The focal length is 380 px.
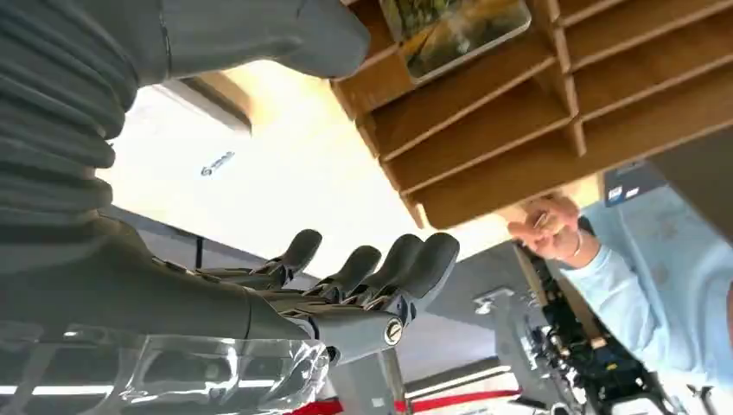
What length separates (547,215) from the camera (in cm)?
50.3

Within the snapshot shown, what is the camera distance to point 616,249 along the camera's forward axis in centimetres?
83.9

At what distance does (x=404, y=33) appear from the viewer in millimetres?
177

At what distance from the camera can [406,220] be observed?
499mm

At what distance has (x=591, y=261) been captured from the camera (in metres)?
0.73

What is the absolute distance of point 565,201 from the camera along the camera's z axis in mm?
504
